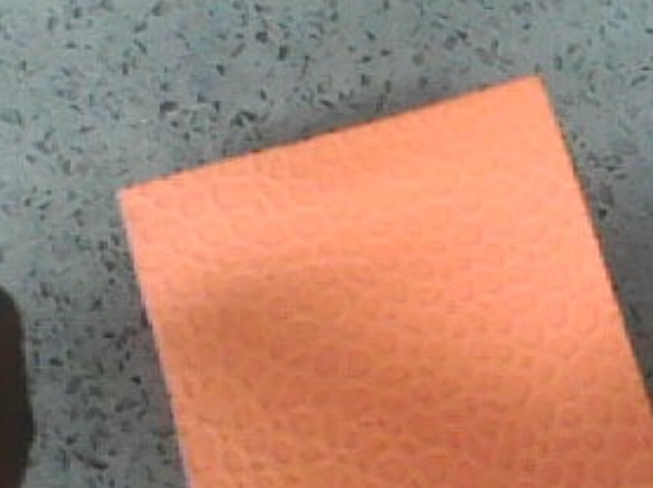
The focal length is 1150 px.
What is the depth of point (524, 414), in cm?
14.5
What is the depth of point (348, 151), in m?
0.152
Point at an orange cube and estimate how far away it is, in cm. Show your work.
Location: (416, 414)
Edges: (176, 426), (609, 283)
Size in the image = √((609 − 176)² + (426 − 283)²) = 456 px
Real size ≈ 5.7 cm
Distance from the camera = focal length × real size ÷ size in the image = 1150 × 5.7 ÷ 456 = 14.4 cm
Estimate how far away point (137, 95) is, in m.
0.218
